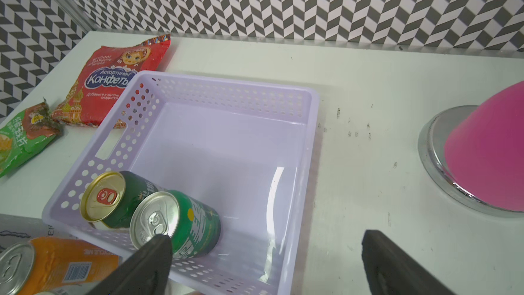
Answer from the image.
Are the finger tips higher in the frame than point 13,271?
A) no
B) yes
B) yes
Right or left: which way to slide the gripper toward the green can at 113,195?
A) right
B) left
B) left
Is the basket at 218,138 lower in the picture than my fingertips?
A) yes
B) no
B) no
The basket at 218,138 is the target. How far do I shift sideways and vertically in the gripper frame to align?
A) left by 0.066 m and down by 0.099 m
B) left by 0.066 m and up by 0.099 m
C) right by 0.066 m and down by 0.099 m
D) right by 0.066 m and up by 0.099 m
A) left by 0.066 m and down by 0.099 m
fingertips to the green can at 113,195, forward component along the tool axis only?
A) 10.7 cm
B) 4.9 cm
A) 10.7 cm
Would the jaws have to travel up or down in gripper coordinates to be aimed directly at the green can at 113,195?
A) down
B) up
A) down
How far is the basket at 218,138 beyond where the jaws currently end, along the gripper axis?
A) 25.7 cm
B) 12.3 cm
A) 25.7 cm
